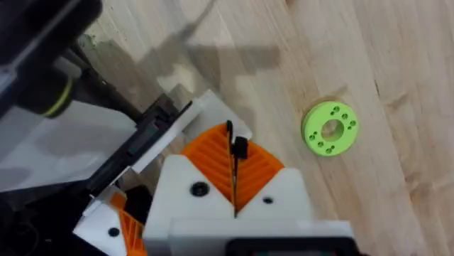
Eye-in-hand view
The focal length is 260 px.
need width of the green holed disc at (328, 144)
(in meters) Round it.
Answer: about 0.09 m
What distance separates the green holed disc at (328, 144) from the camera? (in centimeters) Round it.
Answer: about 41 cm
